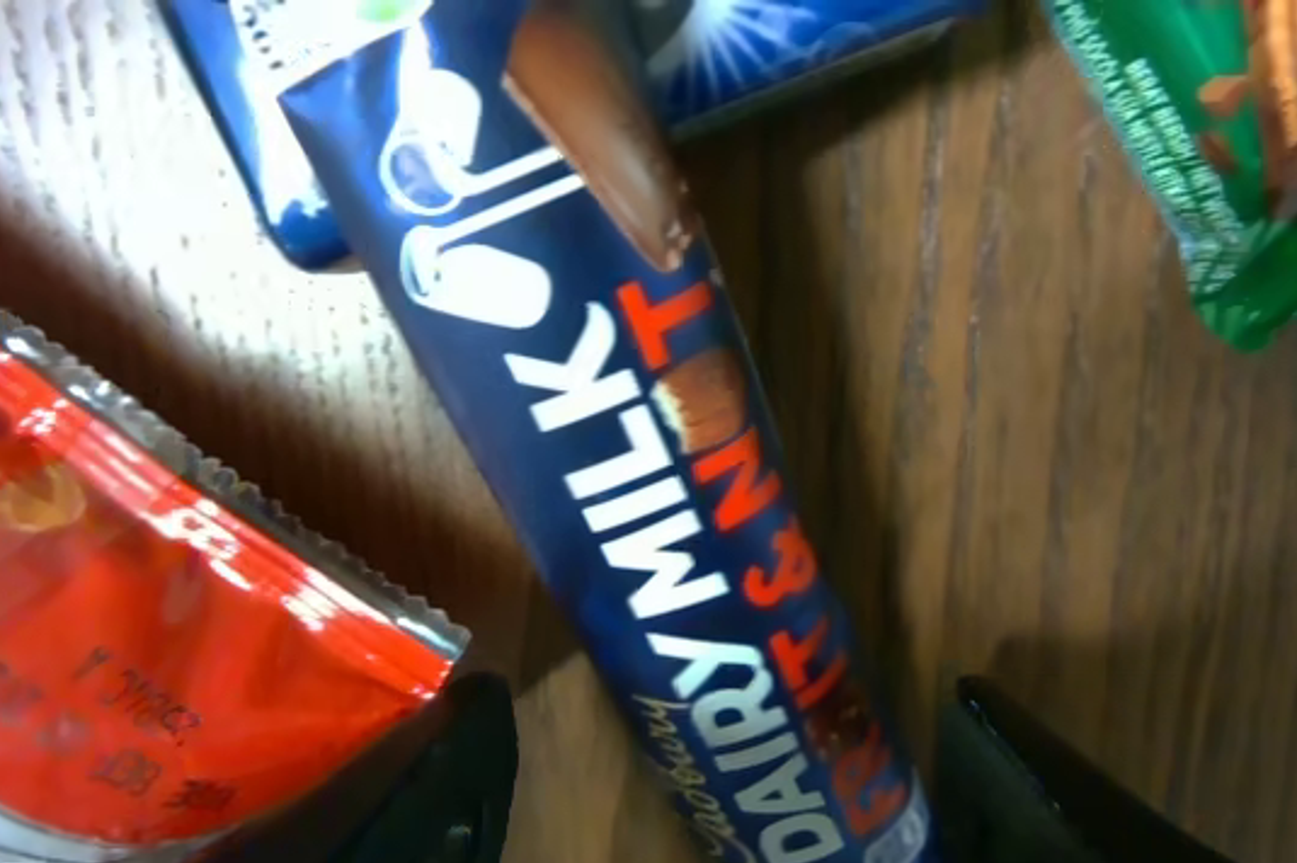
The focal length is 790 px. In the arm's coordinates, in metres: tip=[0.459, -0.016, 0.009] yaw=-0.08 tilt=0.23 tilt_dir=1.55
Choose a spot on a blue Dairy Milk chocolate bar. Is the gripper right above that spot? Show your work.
Blue Dairy Milk chocolate bar: at (667, 486)
Where the gripper would land: (713, 716)
Offset right in the picture ≈ -0.005 m
Offset up in the picture ≈ 0.033 m
Picture right, in the arm's axes = (cos(yaw), sin(yaw)) = (cos(-0.08), sin(-0.08)) = (0.997, -0.080)
Picture up, in the arm's axes = (-sin(yaw), cos(yaw)) = (0.080, 0.997)
Move = offset right × picture right + offset up × picture up = -0.005 × (0.997, -0.080) + 0.033 × (0.080, 0.997) = (-0.002, 0.033) m
Goal = tip + move = (0.459, -0.016) + (-0.002, 0.033) = (0.457, 0.017) m
Length of the move = √((-0.002)² + 0.033²) = 0.033 m
Lined up (within 0.02 m)? 0.033 ≥ 0.02, so no
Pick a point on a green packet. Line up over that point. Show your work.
Green packet: at (1261, 146)
Where the gripper would land: (713, 716)
Offset right in the picture ≈ 0.054 m
Offset up in the picture ≈ 0.066 m
Picture right, in the arm's axes = (cos(yaw), sin(yaw)) = (cos(-0.08), sin(-0.08)) = (0.997, -0.080)
Picture up, in the arm's axes = (-sin(yaw), cos(yaw)) = (0.080, 0.997)
Move = offset right × picture right + offset up × picture up = 0.054 × (0.997, -0.080) + 0.066 × (0.080, 0.997) = (0.059, 0.061) m
Goal = tip + move = (0.459, -0.016) + (0.059, 0.061) = (0.518, 0.045) m
Length of the move = √(0.059² + 0.061²) = 0.085 m
Lined up before moving (within 0.02 m)? 0.085 ≥ 0.02, so no
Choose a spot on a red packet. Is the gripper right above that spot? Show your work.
Red packet: at (134, 607)
Where the gripper would land: (713, 716)
Offset right in the picture ≈ -0.062 m
Offset up in the picture ≈ 0.017 m
Picture right, in the arm's axes = (cos(yaw), sin(yaw)) = (cos(-0.08), sin(-0.08)) = (0.997, -0.080)
Picture up, in the arm's axes = (-sin(yaw), cos(yaw)) = (0.080, 0.997)
Move = offset right × picture right + offset up × picture up = -0.062 × (0.997, -0.080) + 0.017 × (0.080, 0.997) = (-0.060, 0.022) m
Goal = tip + move = (0.459, -0.016) + (-0.060, 0.022) = (0.399, 0.006) m
Length of the move = √((-0.060)² + 0.022²) = 0.064 m
Lined up (within 0.02 m)? 0.064 ≥ 0.02, so no
